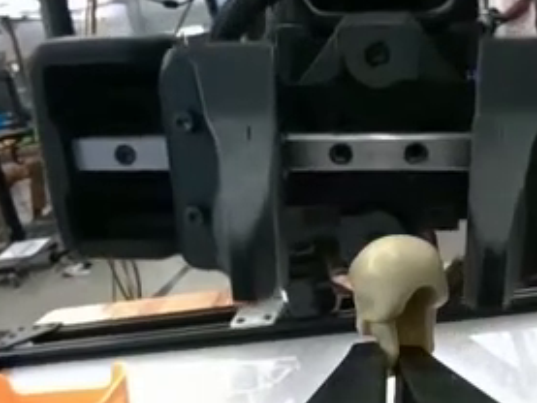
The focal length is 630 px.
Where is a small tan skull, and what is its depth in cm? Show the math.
Pixel: (398, 279)
Edge pixels: (355, 307), (446, 289)
Apparent size = √((446 - 355)² + (307 - 289)²) = 93 px
Actual size ≈ 1.7 cm
Distance = focal length × actual size / apparent size = 630 × 1.7 / 93 = 11.5 cm
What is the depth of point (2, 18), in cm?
493.3
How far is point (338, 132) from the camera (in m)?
0.169
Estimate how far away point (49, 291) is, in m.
3.811
